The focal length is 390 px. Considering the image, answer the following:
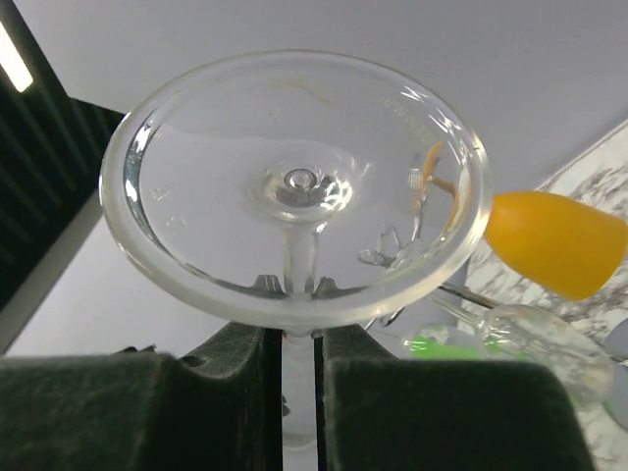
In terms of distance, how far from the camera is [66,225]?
267.0 cm

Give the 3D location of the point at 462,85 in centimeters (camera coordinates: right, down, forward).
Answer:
(26.2, -27.4, 68.7)

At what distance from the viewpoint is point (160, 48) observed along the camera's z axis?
32.26 inches

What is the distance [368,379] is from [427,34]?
0.709 m

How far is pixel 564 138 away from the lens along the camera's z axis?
714 millimetres

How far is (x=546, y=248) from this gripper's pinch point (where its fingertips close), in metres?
0.252

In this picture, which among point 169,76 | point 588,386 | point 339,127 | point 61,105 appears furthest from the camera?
point 61,105

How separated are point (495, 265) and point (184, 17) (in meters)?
0.832

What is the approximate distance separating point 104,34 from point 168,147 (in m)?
0.970

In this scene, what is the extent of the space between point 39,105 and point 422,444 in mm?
2684

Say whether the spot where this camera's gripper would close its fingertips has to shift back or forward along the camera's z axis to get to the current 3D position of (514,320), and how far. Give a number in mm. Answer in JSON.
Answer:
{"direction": "forward", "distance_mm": 151}

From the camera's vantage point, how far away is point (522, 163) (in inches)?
31.35

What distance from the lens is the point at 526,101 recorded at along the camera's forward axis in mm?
673

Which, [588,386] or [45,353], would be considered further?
[45,353]

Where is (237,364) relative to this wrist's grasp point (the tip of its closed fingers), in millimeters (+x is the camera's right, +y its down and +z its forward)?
(-8, 3, -80)

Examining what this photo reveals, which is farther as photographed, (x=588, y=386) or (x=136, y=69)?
(x=136, y=69)

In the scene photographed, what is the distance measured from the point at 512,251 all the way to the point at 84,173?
9.876ft

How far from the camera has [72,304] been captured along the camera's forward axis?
33.49 inches

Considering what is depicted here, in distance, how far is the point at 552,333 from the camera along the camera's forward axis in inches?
11.53

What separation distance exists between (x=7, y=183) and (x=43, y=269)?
2.170 ft

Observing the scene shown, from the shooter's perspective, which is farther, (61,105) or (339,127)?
(61,105)

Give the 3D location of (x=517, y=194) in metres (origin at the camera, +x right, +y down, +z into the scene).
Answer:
(0.174, -0.038, 0.332)

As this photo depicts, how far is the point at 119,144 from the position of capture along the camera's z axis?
3.07 inches

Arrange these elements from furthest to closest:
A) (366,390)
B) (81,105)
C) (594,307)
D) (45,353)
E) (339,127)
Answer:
1. (81,105)
2. (45,353)
3. (594,307)
4. (339,127)
5. (366,390)

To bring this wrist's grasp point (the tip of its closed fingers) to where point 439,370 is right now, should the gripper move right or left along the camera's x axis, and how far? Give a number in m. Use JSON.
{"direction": "right", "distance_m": 0.016}

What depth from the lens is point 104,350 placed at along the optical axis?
82.2 cm

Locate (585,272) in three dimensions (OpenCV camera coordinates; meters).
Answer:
(0.214, 0.027, 0.303)
